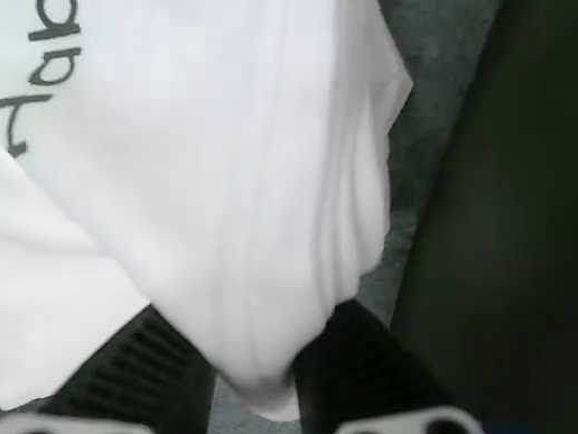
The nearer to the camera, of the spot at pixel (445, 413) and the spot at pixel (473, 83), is the spot at pixel (445, 413).
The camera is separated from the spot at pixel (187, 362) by 9.7 cm.
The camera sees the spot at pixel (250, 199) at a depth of 10.6 cm.
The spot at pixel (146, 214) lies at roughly 11.4 cm from the camera.
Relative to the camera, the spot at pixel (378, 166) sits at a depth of 11.7 cm.
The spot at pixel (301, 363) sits 10.1 cm from the camera.
